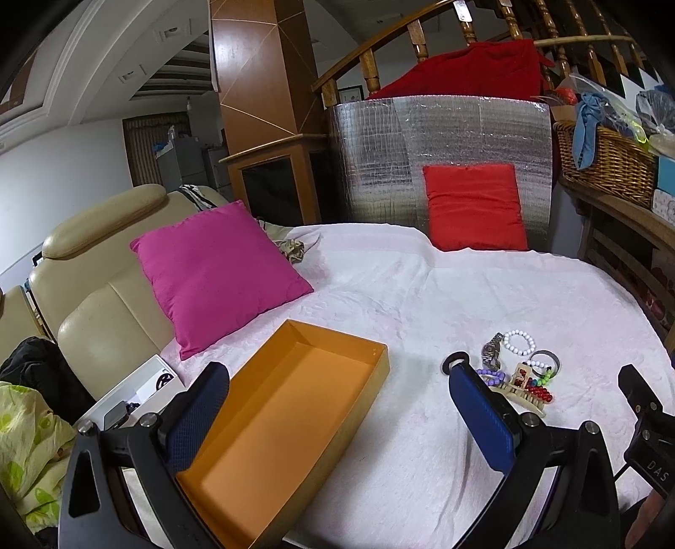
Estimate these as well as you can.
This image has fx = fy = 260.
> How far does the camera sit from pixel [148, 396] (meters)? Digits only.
0.427
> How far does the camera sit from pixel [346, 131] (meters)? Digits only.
1.004
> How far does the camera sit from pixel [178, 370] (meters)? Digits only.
0.491
